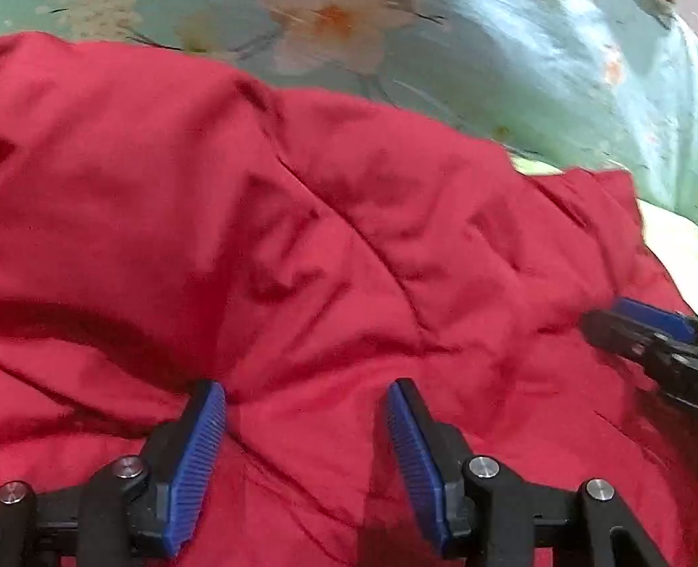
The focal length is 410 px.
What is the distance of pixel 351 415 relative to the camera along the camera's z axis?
0.124m

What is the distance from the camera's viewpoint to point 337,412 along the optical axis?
123mm

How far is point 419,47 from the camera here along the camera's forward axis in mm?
256

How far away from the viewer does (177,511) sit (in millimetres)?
64

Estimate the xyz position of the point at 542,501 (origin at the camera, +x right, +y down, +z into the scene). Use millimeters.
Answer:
(41, 44, 69)

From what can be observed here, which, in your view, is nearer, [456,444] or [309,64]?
[456,444]

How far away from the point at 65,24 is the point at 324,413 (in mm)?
253

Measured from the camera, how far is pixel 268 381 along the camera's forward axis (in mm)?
119

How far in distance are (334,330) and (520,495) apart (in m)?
0.078

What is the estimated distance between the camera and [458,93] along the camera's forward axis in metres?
0.302

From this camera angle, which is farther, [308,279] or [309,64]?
[309,64]

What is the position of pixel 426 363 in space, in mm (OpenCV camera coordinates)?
(28, 28, 142)

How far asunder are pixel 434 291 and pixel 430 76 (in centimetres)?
21.0

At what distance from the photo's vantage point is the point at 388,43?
0.821 ft

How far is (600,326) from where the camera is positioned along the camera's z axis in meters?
0.173

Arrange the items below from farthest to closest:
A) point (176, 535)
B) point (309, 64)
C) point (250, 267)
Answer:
point (309, 64) > point (250, 267) > point (176, 535)

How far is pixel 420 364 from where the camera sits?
0.141 m

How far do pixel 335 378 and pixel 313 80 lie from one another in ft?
0.726

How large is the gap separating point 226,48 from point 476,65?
0.610 ft

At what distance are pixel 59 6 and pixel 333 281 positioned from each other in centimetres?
22.7

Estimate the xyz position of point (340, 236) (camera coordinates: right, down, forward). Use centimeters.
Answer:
(-0.3, -1.7, 14.9)

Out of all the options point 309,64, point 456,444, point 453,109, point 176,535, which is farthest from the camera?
point 453,109

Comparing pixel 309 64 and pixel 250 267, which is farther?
pixel 309 64
